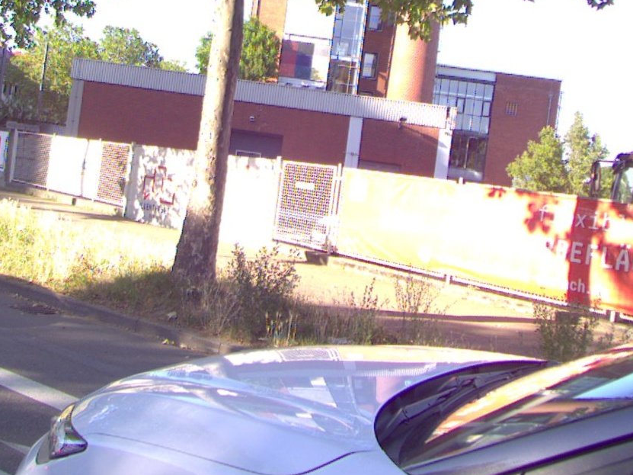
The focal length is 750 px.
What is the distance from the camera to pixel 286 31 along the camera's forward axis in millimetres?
53496

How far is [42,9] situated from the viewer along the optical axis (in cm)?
2015

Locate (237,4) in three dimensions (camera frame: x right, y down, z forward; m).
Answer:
(-0.86, -2.40, 7.88)

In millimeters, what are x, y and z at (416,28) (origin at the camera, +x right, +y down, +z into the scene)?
(1361, -2767, 10327)

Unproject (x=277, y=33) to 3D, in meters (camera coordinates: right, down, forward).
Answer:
(-3.32, -16.48, 62.05)

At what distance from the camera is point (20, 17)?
18.1 meters

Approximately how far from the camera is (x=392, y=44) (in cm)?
5563

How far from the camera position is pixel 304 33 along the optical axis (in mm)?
53588

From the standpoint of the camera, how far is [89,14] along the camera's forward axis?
1790 centimetres

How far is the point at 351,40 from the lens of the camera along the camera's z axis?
62385mm

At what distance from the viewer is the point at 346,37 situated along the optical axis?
6233cm

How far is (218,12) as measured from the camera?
7.88m
